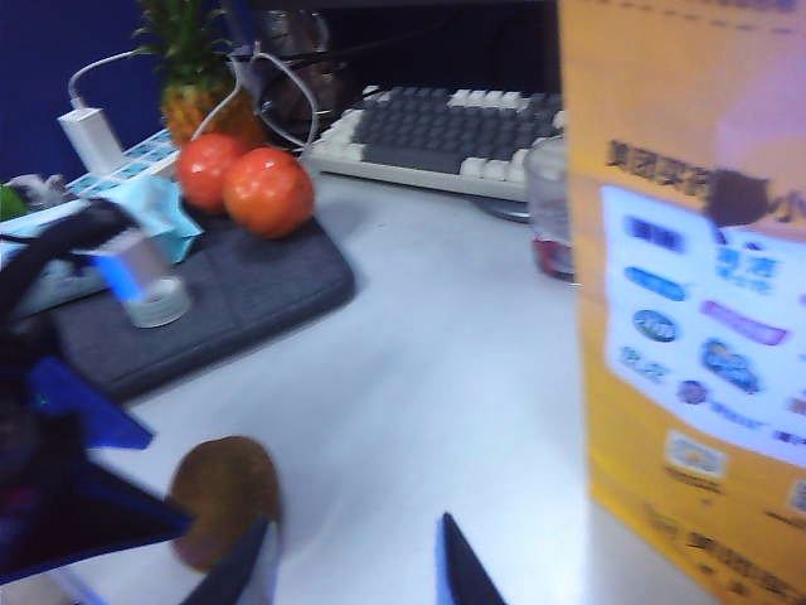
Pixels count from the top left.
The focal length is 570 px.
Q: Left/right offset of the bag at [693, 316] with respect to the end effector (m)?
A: 0.094 meters right.
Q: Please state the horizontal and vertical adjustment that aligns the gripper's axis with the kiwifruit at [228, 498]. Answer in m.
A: 0.086 meters left; 0.156 meters down.
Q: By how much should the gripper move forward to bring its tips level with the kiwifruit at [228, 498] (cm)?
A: Roughly 13.3 centimeters.
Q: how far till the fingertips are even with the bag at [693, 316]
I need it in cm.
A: Roughly 8.8 centimeters.
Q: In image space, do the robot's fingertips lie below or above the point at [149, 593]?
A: Above.
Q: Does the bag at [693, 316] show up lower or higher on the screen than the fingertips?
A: Higher.
